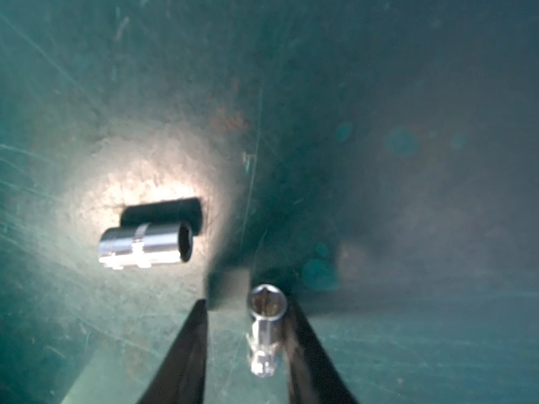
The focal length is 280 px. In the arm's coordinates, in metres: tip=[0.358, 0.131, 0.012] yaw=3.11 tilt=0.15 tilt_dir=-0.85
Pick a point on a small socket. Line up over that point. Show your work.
Small socket: at (266, 326)
Where the gripper would land: (241, 318)
Error right in the picture: about 0.009 m
Error up in the picture: about 0.010 m, after correcting for the viewing angle (in raw pixels, the point is below the landing spot)
Picture right, in the arm's axes = (cos(yaw), sin(yaw)) = (cos(3.11), sin(3.11)) = (-1.000, 0.032)
Picture up, in the arm's axes = (-sin(yaw), cos(yaw)) = (-0.032, -1.000)
Move = error right * picture right + error up * picture up = 0.009 * (-1.000, 0.032) + 0.010 * (-0.032, -1.000) = (-0.009, -0.010) m
New position = tip + move = (0.358, 0.131) + (-0.009, -0.010) = (0.349, 0.121) m
Length of the move = sqrt((-0.009)^2 + (-0.010)^2) = 0.013 m
Lined up to begin with (within 0.02 m)? 0.013 < 0.02, so yes
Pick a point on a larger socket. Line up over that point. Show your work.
Larger socket: at (146, 248)
Where the gripper would land: (241, 318)
Error right in the picture: about -0.026 m
Error up in the picture: about 0.033 m
Picture right, in the arm's axes = (cos(yaw), sin(yaw)) = (cos(3.11), sin(3.11)) = (-1.000, 0.032)
Picture up, in the arm's axes = (-sin(yaw), cos(yaw)) = (-0.032, -1.000)
Move = error right * picture right + error up * picture up = -0.026 * (-1.000, 0.032) + 0.033 * (-0.032, -1.000) = (0.025, -0.034) m
New position = tip + move = (0.358, 0.131) + (0.025, -0.034) = (0.383, 0.097) m
Length of the move = sqrt(0.025^2 + (-0.034)^2) = 0.042 m
Lined up to begin with (within 0.02 m)? 0.042 >= 0.02, so no
